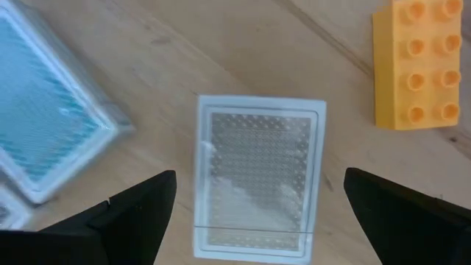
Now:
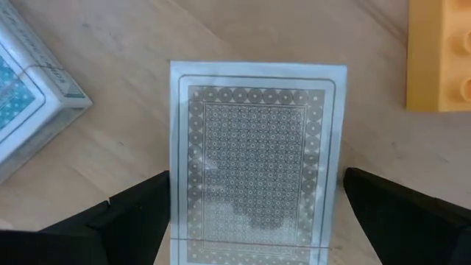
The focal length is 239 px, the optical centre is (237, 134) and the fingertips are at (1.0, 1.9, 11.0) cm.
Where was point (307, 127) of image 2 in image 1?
[298, 145]
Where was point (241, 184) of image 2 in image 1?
[249, 185]
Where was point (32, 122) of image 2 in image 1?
[96, 145]
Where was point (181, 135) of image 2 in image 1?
[207, 151]
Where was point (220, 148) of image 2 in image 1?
[234, 159]
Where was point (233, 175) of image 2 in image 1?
[244, 179]
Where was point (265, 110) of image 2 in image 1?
[268, 132]
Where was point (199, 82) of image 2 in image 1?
[220, 110]
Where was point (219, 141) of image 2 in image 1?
[234, 154]
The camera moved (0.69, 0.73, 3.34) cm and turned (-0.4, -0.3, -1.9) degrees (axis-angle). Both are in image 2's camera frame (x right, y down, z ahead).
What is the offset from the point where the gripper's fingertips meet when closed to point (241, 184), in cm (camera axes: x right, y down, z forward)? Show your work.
Same point in image 1: (249, 185)
Lens distortion: small
Without the rotation = (249, 185) rotated by (0.4, 0.3, 1.9) degrees = (249, 184)
Parallax in x = 249 - 241 = 8 px, too small to triangulate
Depth ≈ 9.5 cm
Right of the camera = (x - centre x) * depth / focal length = (241 - 237) * 9.5 / 239 = 0.2 cm
Down from the camera = (y - centre y) * depth / focal length = (184 - 134) * 9.5 / 239 = 2.0 cm
Offset = (right, down, depth) - fingertips = (0.2, 2.0, 9.5) - (1.0, 1.9, 11.0) = (-0.8, 0.1, -1.5) cm
If I closed now, would that point be between the fingertips? yes
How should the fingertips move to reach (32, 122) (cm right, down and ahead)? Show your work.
Same point in image 1: (96, 145)
Lens distortion: small
Without the rotation = (96, 145) rotated by (0.4, 0.3, 1.9) degrees = (97, 139)
Parallax in x = 97 - 32 = 65 px
Pixels from centre = 97 - 237 = -140 px
Depth = (focal length * move right - pixels from centre * move ahead) / parallax = (239 * 0.69 - (-140) * 3.34) / 65 = (164.91 - (-467.6)) / 65 = 632.51 / 65 = 9.7 cm
Right of the camera = (x - centre x) * depth / focal length = (32 - 237) * 9.7 / 239 = -8.3 cm
Down from the camera = (y - centre y) * depth / focal length = (122 - 134) * 9.7 / 239 = -0.5 cm
Offset = (right, down, depth) - fingertips = (-8.3, -0.5, 9.7) - (1.0, 1.9, 11.0) = (-9.3, -2.4, -1.3) cm
If I closed now, would that point be between the fingertips? no
